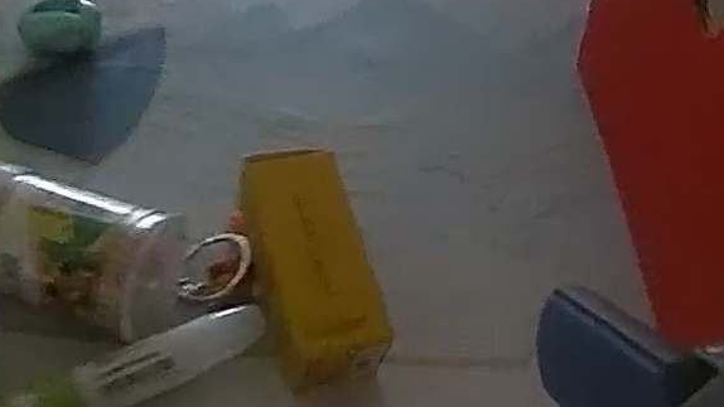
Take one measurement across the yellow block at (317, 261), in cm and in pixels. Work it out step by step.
Actual size ≈ 3.4 cm
Edge pixels: (257, 277), (363, 249)
Apparent size = sqrt((363 - 257)^2 + (277 - 249)^2) = 110 px
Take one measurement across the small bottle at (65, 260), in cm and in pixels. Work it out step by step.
Actual size ≈ 3.9 cm
Edge pixels: (51, 307), (87, 190)
Apparent size = sqrt((87 - 51)^2 + (307 - 190)^2) = 122 px
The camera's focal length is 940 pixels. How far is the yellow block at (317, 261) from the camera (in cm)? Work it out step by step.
Distance from the camera = focal length * actual size / apparent size = 940 * 3.4 / 110 = 29.1 cm
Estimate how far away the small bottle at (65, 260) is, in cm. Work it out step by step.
Distance from the camera = focal length * actual size / apparent size = 940 * 3.9 / 122 = 30.0 cm
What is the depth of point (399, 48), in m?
0.423
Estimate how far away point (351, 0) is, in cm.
45.3
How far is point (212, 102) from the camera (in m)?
0.398
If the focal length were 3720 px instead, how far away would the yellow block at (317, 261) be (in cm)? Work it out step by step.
Distance from the camera = focal length * actual size / apparent size = 3720 * 3.4 / 110 = 115.0 cm
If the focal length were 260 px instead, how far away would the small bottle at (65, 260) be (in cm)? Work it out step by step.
Distance from the camera = focal length * actual size / apparent size = 260 * 3.9 / 122 = 8.3 cm
